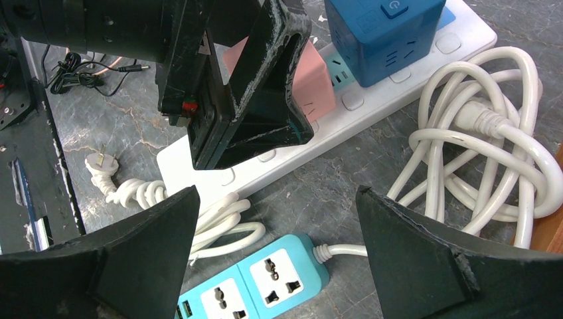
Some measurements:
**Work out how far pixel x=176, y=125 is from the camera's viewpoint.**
0.161 m

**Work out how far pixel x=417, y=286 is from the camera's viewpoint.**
0.085 m

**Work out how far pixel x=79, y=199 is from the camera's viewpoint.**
0.339 m

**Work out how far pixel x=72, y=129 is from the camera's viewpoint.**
0.369 m

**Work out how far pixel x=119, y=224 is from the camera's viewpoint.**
0.094 m

